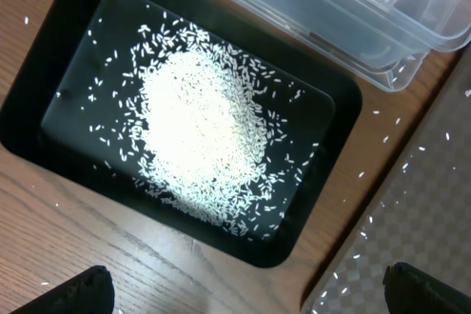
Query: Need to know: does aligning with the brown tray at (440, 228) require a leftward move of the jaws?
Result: No.
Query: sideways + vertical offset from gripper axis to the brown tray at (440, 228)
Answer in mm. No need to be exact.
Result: 202 millimetres to the right, 122 millimetres down.
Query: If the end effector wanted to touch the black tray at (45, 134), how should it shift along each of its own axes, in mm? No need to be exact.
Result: 189 millimetres to the left, 23 millimetres down, 203 millimetres forward.
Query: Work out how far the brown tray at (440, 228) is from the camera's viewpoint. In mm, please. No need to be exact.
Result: 320 millimetres.
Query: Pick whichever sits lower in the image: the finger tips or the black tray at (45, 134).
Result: The finger tips.
